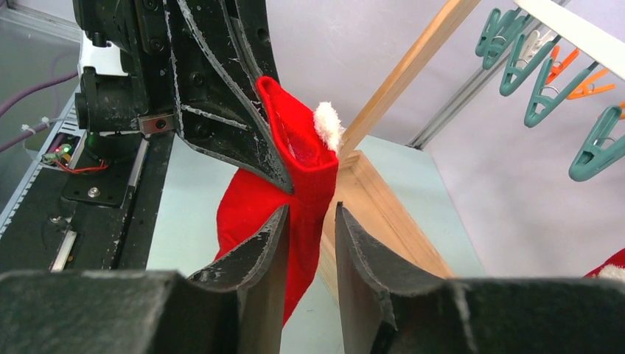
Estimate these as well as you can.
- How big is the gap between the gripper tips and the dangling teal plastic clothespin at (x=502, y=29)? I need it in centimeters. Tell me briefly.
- About 35.6 centimeters straight-line.
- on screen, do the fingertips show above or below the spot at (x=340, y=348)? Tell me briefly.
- The fingertips appear above the spot at (x=340, y=348) in the photo.
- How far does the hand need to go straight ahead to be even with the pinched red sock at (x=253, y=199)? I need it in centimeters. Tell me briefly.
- 1.8 centimeters ahead.
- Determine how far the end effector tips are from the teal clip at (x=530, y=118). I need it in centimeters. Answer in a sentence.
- The teal clip at (x=530, y=118) is 24.8 centimeters away.
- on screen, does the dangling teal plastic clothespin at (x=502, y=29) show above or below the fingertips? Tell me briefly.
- The dangling teal plastic clothespin at (x=502, y=29) appears above the fingertips in the camera image.
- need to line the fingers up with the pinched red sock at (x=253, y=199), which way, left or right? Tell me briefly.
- Left, that's it.
